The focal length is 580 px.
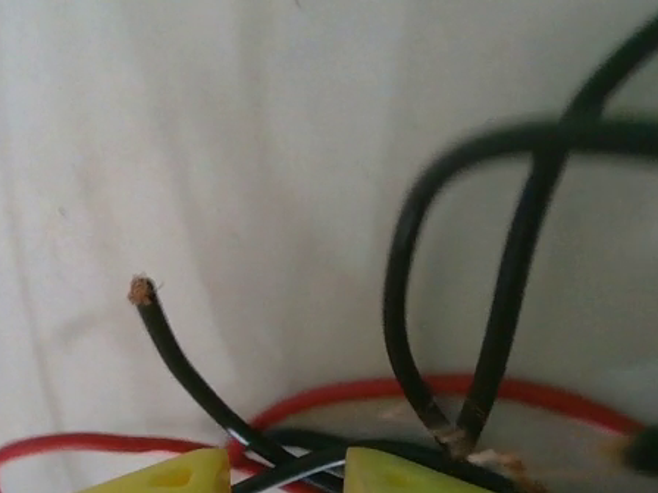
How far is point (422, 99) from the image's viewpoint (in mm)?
79

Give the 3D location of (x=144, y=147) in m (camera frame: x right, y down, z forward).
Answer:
(-0.032, -0.017, 0.100)

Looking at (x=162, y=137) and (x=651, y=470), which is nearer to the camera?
(x=651, y=470)

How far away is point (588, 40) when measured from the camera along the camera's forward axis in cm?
6.9

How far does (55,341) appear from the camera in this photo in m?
0.123

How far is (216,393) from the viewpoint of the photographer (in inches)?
3.95

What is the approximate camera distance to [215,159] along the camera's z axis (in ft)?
0.310

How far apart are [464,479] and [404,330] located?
2.5 centimetres

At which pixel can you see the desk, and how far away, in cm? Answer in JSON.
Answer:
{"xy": [35, 141], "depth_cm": 11.1}

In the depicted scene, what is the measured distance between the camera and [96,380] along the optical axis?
0.120 m

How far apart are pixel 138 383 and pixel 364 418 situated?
0.163ft

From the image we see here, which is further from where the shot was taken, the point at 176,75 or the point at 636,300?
the point at 176,75

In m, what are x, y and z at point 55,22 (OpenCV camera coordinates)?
(-0.050, -0.041, 0.102)

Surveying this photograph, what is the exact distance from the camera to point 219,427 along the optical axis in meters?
0.108

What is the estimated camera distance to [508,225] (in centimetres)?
7.8

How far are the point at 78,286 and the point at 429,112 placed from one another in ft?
0.260

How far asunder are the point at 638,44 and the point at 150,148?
73 millimetres
